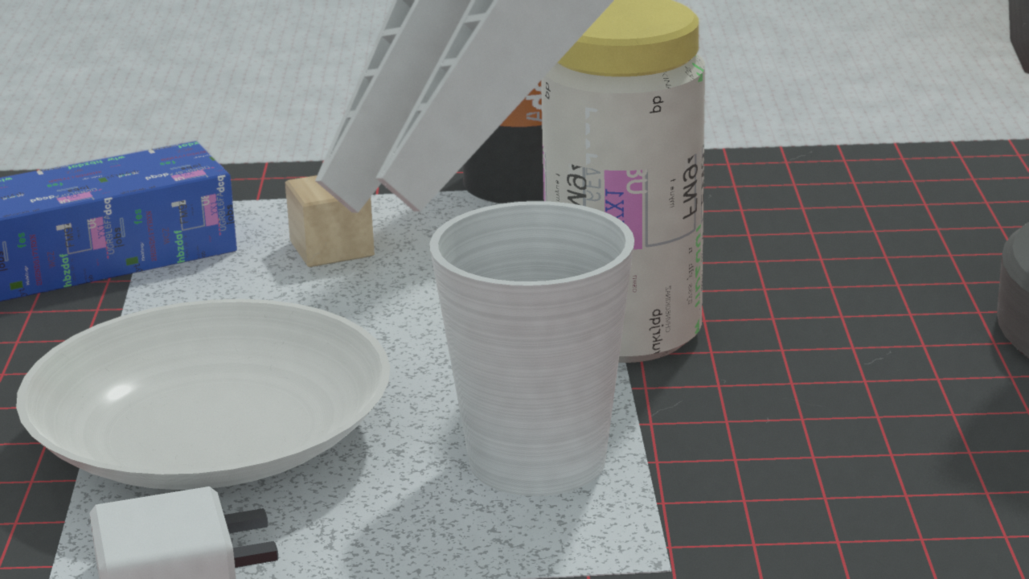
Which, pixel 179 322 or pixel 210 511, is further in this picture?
pixel 179 322

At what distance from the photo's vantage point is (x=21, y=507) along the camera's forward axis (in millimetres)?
743

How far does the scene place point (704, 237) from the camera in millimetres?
942

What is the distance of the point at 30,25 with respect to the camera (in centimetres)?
414.5

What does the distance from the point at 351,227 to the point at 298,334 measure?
10.9 cm

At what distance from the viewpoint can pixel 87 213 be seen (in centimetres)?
90.0

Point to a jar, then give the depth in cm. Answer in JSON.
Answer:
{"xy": [637, 157], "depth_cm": 78.6}

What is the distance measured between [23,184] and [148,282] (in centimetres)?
7.2

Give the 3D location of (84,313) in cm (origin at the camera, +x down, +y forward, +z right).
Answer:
(1.0, 88.8, -18.6)

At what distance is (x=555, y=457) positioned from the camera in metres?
0.731

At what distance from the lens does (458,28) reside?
1.568 feet

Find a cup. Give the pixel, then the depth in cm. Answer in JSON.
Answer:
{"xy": [534, 338], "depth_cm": 70.3}

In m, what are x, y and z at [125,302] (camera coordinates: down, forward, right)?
(0.006, 0.895, -0.170)

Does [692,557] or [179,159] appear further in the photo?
[179,159]

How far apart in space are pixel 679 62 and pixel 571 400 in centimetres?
14.6

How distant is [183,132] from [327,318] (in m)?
2.817

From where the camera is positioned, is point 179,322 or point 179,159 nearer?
point 179,322

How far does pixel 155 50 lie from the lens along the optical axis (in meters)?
3.982

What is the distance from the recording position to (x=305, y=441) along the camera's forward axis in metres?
0.771
